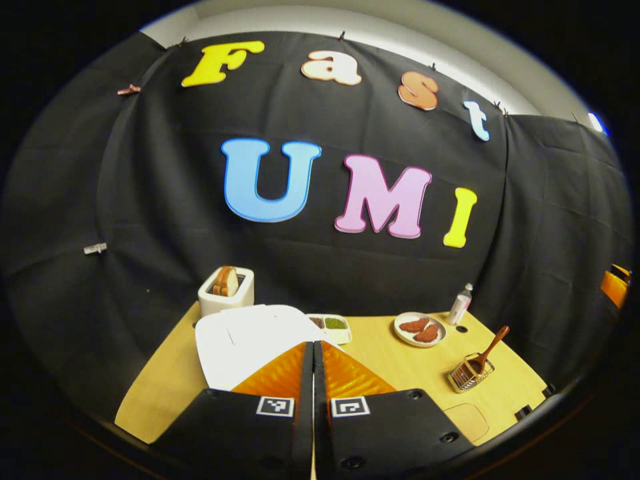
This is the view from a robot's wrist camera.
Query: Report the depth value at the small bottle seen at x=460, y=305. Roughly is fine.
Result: 65 cm
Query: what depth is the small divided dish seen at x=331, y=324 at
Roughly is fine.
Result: 65 cm
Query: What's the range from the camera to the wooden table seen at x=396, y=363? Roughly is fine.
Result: 46 cm
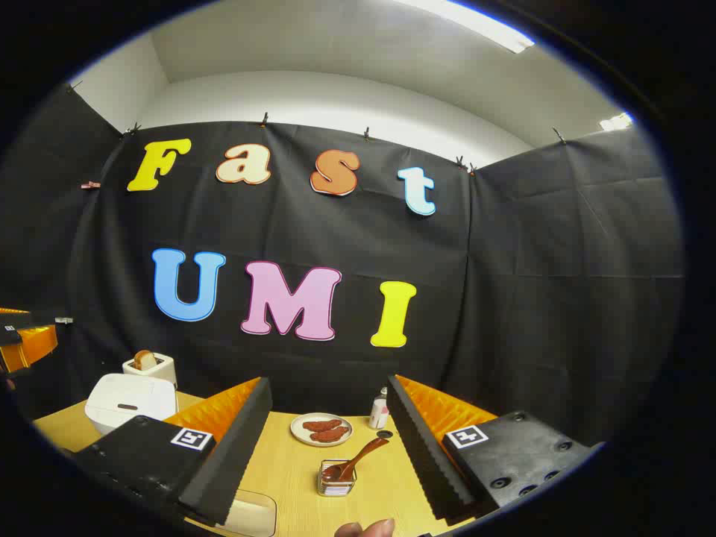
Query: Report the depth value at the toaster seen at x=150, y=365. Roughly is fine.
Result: 48 cm
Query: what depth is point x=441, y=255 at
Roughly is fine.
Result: 107 cm
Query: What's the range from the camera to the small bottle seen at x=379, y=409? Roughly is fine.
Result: 63 cm
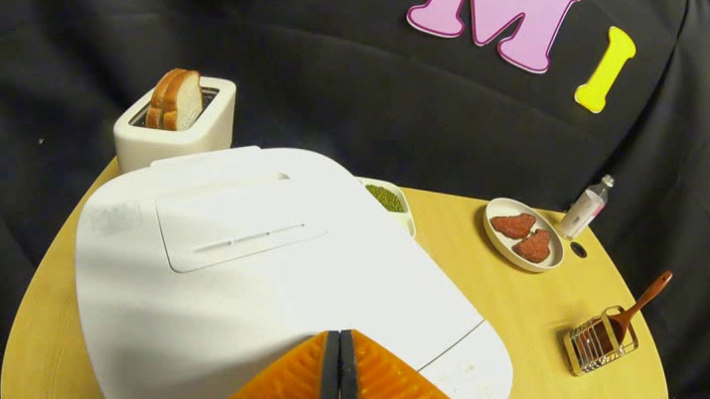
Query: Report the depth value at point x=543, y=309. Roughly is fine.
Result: 44 cm
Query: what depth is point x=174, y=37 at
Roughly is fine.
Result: 39 cm
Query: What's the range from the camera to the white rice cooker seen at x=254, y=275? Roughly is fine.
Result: 17 cm
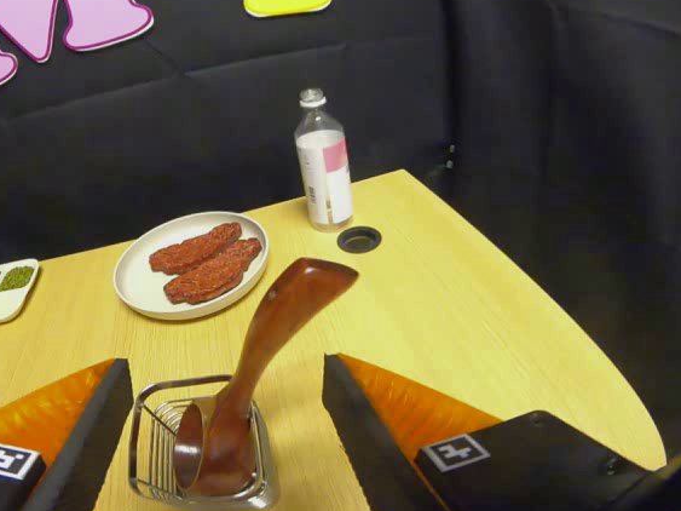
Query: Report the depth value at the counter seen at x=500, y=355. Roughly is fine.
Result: 31 cm
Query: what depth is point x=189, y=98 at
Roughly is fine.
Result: 53 cm
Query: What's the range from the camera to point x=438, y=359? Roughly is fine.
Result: 32 cm
